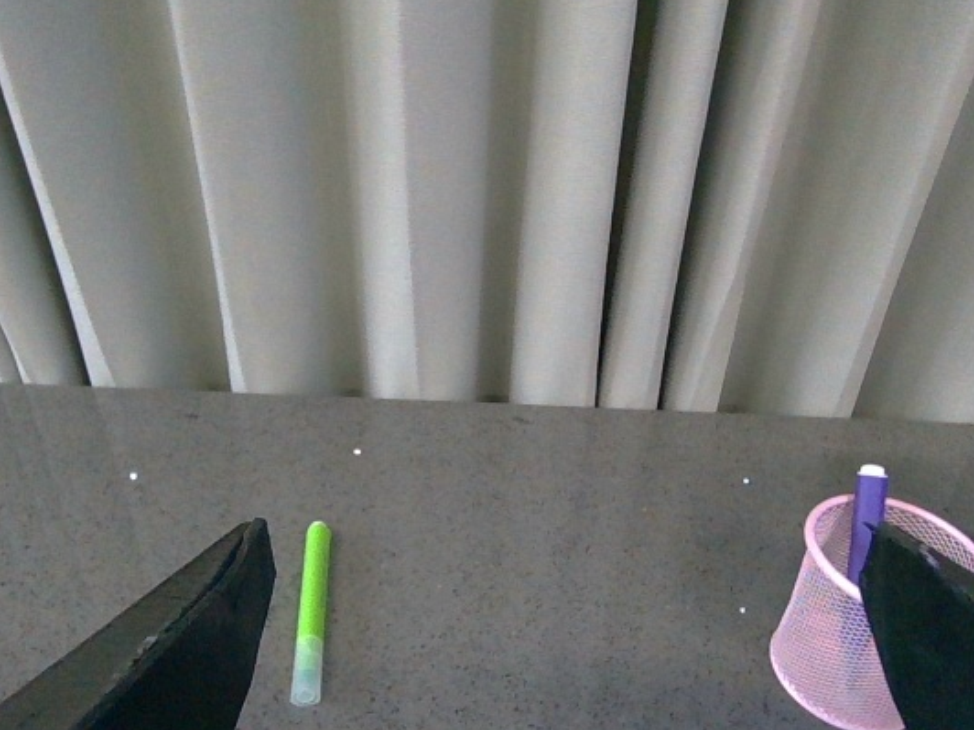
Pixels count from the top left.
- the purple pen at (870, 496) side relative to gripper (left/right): right
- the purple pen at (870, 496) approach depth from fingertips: 0.23m
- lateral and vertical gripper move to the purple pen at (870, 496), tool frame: 0.19m right, then 0.17m down
